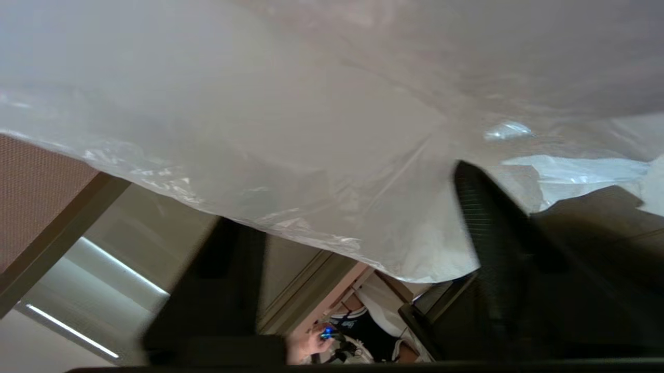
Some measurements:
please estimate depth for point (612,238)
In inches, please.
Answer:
The depth is 12.7 inches.
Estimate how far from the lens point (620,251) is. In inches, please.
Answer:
It's roughly 12.3 inches from the lens.
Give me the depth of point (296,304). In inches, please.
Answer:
Approximately 31.4 inches.
